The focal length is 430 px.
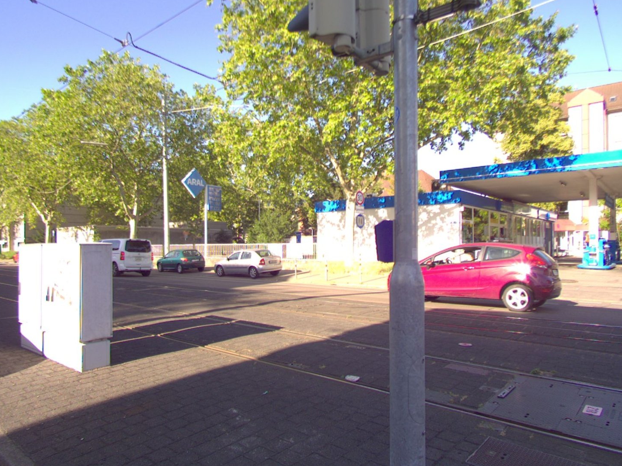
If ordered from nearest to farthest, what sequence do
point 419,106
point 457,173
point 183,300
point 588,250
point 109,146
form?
point 419,106 < point 183,300 < point 457,173 < point 109,146 < point 588,250

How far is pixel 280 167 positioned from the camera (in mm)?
25529

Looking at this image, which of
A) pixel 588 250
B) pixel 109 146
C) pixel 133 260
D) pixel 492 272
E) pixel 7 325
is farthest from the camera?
pixel 588 250

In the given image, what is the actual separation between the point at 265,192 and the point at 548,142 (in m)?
33.7

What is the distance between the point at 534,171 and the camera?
818 inches

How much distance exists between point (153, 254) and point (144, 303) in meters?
11.2

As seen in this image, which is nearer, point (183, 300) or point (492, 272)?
point (492, 272)

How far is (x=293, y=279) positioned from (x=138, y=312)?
38.4 ft

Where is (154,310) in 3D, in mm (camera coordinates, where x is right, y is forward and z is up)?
(-3356, 9045, -1628)

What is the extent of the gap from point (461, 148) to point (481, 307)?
42.4ft

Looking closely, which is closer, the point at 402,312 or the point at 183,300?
the point at 402,312

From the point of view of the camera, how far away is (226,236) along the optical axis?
55.1 metres

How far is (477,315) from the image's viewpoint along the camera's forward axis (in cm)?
823

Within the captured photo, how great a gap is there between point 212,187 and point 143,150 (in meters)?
8.75

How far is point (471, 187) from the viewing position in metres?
25.8

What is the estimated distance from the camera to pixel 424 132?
6.37 feet

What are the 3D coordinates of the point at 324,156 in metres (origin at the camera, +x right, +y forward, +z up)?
(0.75, 25.09, 4.34)

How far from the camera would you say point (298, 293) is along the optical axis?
42.1 ft

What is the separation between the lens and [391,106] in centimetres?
189

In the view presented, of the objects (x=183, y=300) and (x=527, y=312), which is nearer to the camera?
(x=527, y=312)

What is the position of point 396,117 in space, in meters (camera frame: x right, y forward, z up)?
(0.38, 1.94, 0.50)

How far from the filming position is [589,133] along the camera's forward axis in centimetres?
5091

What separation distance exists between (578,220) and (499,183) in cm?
3435
